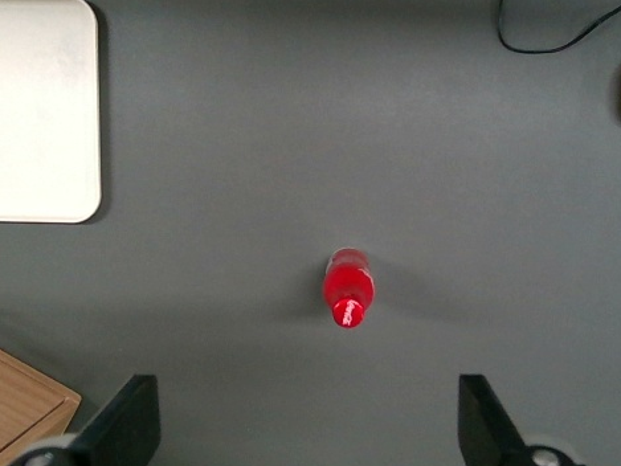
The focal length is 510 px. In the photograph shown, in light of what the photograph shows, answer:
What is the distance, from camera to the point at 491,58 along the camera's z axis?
578mm

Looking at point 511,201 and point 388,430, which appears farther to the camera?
point 388,430

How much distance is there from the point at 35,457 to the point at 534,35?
0.627 metres

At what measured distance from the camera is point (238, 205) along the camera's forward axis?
621 mm

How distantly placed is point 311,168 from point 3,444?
43.2cm

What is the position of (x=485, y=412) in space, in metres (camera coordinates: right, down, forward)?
(0.040, 0.041, 0.116)

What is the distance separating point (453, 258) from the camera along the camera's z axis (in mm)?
614

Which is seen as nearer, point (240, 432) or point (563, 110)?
point (563, 110)

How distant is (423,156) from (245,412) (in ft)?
1.273

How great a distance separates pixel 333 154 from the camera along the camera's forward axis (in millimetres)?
605

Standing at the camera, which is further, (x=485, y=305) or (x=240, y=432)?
(x=240, y=432)

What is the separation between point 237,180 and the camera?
2.024ft

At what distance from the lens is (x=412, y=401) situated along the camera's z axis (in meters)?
0.643

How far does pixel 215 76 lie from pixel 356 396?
42.9 cm

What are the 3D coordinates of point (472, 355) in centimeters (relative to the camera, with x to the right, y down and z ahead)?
(20.1, 15.2, 63.0)

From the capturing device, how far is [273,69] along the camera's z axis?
1.953 feet

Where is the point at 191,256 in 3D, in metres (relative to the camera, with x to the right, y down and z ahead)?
(-0.145, 0.028, 0.634)

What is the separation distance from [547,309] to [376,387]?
0.761 ft

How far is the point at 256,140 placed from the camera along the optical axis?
60.8cm

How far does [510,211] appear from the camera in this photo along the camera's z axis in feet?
1.974

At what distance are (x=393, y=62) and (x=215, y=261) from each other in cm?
32.1
